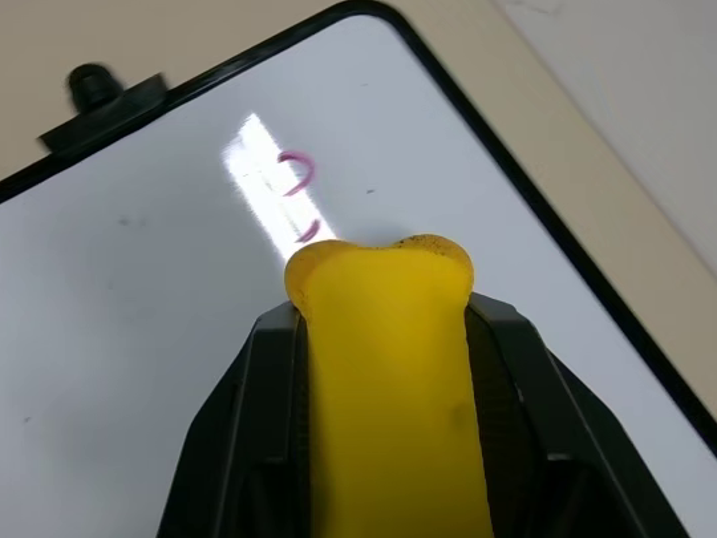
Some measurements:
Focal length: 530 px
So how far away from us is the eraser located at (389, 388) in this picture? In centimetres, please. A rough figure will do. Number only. 8
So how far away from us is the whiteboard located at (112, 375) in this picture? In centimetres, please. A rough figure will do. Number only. 10
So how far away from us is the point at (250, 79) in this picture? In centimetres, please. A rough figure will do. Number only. 12
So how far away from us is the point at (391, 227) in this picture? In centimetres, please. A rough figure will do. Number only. 12
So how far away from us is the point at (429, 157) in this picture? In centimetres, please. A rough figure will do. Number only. 12
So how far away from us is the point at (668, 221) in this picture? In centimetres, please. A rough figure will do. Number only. 14
